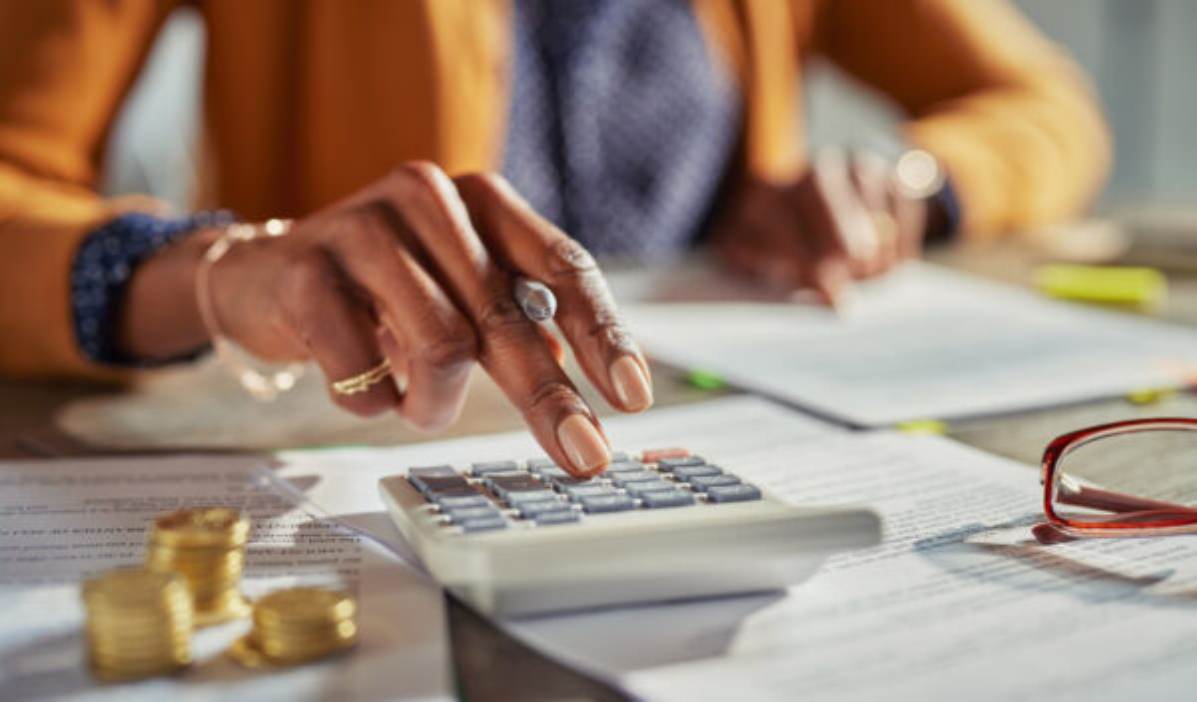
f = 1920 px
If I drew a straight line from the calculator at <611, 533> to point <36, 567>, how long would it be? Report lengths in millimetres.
182
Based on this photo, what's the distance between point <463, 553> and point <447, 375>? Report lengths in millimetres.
153
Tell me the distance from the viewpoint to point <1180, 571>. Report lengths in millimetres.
598
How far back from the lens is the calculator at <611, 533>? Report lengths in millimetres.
561
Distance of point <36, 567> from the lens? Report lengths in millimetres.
594
